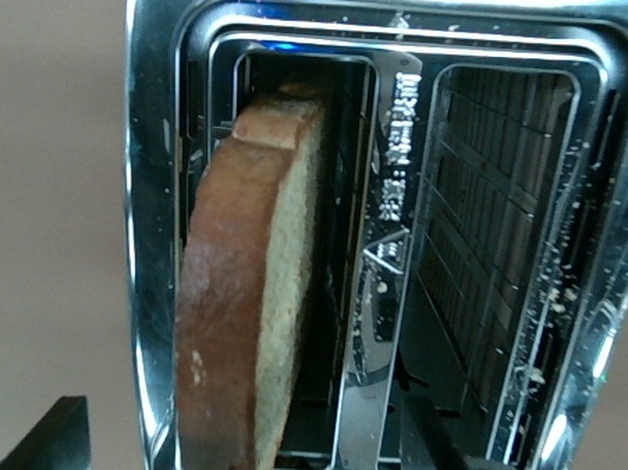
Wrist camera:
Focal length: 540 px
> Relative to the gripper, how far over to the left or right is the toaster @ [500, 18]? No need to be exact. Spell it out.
six centimetres right
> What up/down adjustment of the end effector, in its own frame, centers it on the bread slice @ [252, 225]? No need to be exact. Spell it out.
six centimetres up
